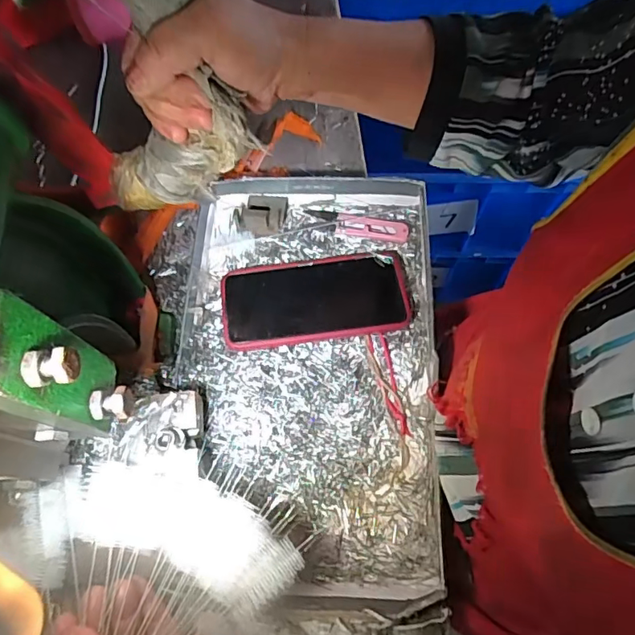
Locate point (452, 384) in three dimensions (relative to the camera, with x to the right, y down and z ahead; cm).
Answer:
(10.3, 5.1, 38.4)

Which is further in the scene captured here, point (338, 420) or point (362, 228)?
point (362, 228)

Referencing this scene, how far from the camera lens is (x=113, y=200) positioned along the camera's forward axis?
373 mm

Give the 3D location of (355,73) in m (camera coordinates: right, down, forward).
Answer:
(0.023, -0.150, 0.309)

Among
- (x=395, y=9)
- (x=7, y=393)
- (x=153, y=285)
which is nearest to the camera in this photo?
(x=7, y=393)

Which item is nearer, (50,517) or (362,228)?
(50,517)

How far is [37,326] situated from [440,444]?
0.274 metres

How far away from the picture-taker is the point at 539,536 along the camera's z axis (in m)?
0.273

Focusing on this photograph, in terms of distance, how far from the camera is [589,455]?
0.239 m

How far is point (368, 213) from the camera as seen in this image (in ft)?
1.632

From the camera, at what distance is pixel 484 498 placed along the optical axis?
33.8 centimetres

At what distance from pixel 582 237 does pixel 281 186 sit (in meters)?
0.299

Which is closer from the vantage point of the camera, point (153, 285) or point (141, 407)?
point (141, 407)

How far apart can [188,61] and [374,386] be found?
0.282 metres

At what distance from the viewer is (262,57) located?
264 millimetres

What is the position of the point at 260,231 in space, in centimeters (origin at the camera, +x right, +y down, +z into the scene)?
(-5.5, -8.3, 48.6)

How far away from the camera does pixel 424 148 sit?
37.7 cm

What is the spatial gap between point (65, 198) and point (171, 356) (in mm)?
152

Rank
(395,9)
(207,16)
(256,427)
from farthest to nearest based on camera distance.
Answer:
(395,9) → (256,427) → (207,16)

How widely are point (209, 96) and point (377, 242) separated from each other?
0.249 m

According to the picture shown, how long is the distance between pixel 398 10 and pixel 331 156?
503 millimetres

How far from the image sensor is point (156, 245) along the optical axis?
497mm

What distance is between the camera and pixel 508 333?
1.066 ft
